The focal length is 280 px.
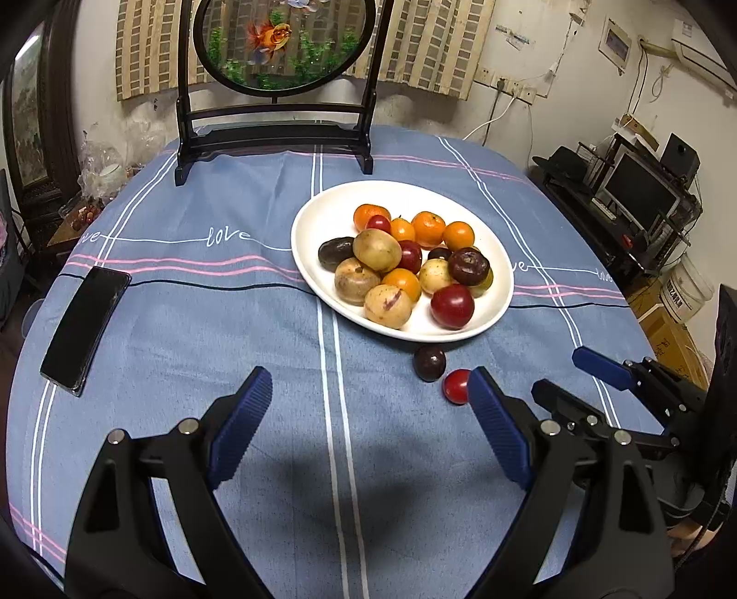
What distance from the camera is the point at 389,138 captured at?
1.903ft

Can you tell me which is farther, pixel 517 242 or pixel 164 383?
pixel 517 242

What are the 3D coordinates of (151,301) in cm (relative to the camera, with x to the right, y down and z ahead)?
(-22.5, 0.9, 23.1)

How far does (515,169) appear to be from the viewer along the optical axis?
0.620 m

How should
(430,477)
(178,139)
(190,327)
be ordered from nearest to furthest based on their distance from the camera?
(430,477) → (190,327) → (178,139)

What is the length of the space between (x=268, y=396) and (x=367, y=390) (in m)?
0.129

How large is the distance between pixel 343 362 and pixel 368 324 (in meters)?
0.041

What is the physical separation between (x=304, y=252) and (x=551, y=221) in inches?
18.90

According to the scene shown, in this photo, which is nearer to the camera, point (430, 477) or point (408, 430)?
point (430, 477)

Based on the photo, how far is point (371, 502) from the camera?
6.35 inches

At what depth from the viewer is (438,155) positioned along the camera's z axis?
547 millimetres

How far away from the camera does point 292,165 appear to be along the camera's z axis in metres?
0.443

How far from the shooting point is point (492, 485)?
0.175 m

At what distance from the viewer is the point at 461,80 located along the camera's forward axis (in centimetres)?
79.5

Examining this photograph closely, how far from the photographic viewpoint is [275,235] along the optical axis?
0.324 meters

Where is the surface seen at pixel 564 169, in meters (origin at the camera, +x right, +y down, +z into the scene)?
(0.896, -0.558, 0.971)

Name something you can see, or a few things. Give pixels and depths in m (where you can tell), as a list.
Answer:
- white plate (332,217): 0.339 m
- round goldfish panel (281,46)
- dark purple fruit (429,363): 0.225 m
- monitor (640,194)
- black phone (85,323)
- small red tomato (456,386): 0.213 m

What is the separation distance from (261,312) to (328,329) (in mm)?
67
